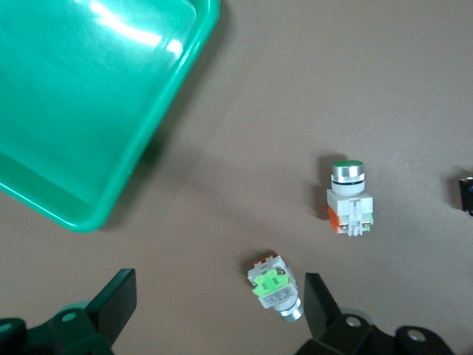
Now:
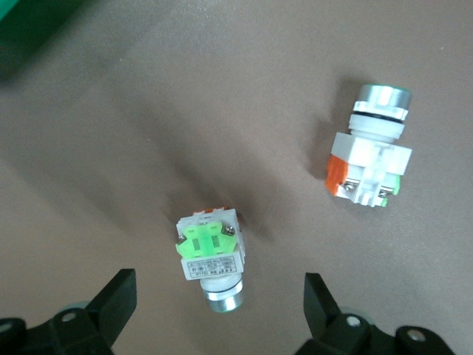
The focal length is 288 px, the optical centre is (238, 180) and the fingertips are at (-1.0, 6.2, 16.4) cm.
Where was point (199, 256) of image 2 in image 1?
[268, 292]
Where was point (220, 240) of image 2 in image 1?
[278, 279]
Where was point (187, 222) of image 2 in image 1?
[253, 273]
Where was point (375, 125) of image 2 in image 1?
[346, 189]
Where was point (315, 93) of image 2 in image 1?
[306, 171]
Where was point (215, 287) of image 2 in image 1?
[284, 307]
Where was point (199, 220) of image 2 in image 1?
[260, 270]
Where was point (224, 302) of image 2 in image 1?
[292, 315]
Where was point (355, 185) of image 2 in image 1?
[346, 225]
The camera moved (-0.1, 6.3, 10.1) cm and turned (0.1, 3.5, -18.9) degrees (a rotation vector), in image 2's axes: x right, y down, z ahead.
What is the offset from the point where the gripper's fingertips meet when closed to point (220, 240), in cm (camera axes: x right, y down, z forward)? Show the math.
Match in image 1: (278, 279)
Lens distortion: small
With the camera's turn undone = (278, 279) rotated by (-0.1, -3.5, 18.9) degrees = (226, 284)
Shift in y = 284 - 240 = 44 px
Pixels from centre = 284 - 180 = 104 px
Depth = (focal length * move down - pixels from centre * move ahead) / shift = (288 * 6.3 - 104 * 10.1) / 44 = (1814.4 - 1050.4) / 44 = 764 / 44 = 17.4 cm
Right of the camera = (x - centre x) * depth / focal length = (220 - 238) * 17.4 / 288 = -1.1 cm
Down from the camera = (y - centre y) * depth / focal length = (240 - 180) * 17.4 / 288 = 3.6 cm
From the fingertips = (right, down, depth) - fingertips = (-1.1, 3.6, 17.4) - (-1.0, 6.2, 16.4) = (-0.1, -2.6, 1.0) cm
Between the fingers? no
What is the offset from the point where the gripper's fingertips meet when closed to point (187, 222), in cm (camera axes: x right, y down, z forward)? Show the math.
Match in image 1: (253, 273)
Lens distortion: small
With the camera's turn undone = (253, 273) rotated by (-0.1, -3.5, 18.9) degrees = (205, 271)
Shift in y = 271 - 222 = 49 px
Pixels from centre = 271 - 180 = 91 px
Depth = (focal length * move down - pixels from centre * move ahead) / shift = (288 * 6.3 - 91 * 10.1) / 49 = (1814.4 - 919.1) / 49 = 895.3 / 49 = 18.3 cm
Right of the camera = (x - centre x) * depth / focal length = (187 - 238) * 18.3 / 288 = -3.2 cm
Down from the camera = (y - centre y) * depth / focal length = (222 - 180) * 18.3 / 288 = 2.7 cm
From the fingertips = (right, down, depth) - fingertips = (-3.2, 2.7, 18.3) - (-1.0, 6.2, 16.4) = (-2.2, -3.5, 1.9) cm
Between the fingers? no
